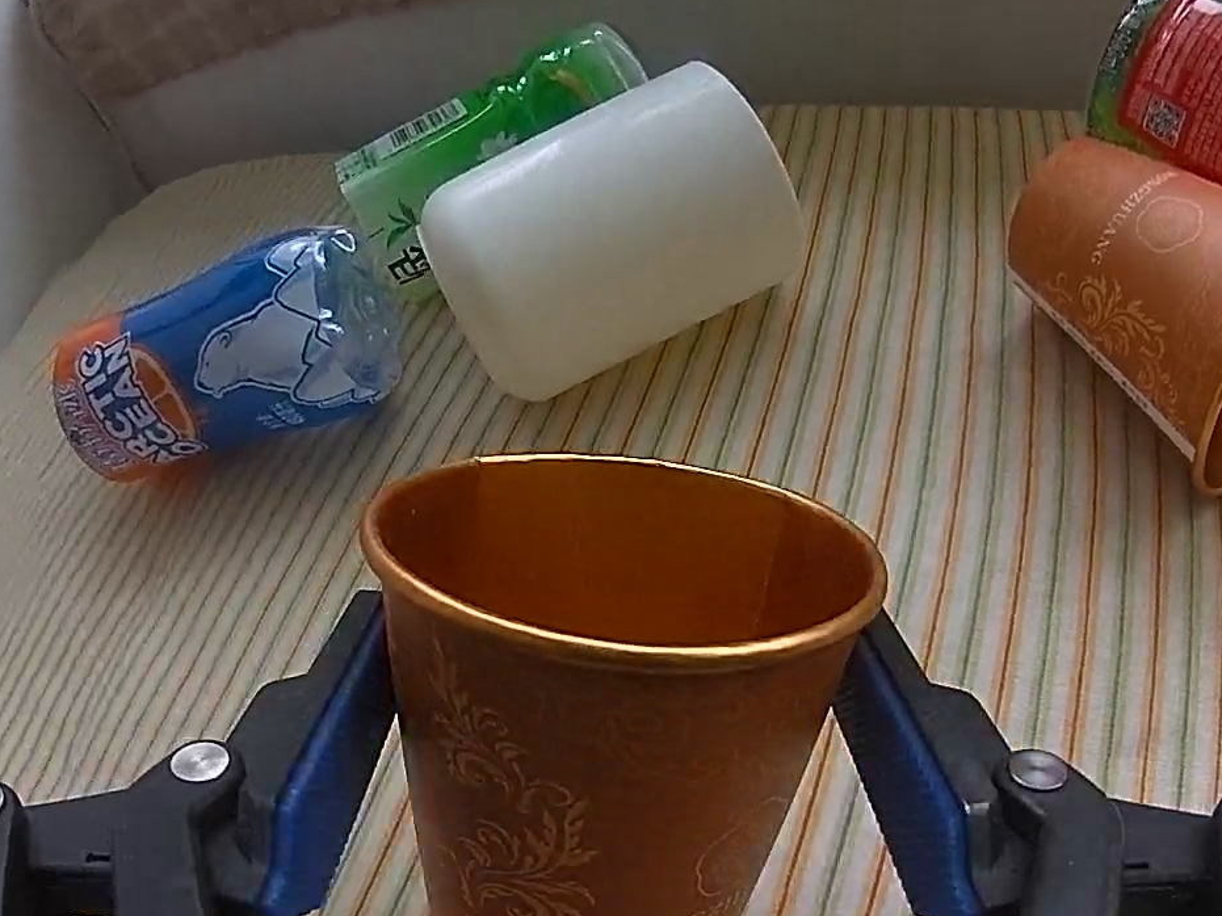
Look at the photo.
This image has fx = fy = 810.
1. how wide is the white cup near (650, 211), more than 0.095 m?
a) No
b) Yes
a) No
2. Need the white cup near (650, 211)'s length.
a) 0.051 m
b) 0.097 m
b) 0.097 m
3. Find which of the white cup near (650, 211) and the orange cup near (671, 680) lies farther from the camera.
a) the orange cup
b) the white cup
b) the white cup
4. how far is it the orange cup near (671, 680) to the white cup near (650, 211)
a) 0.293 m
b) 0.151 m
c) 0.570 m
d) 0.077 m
b) 0.151 m
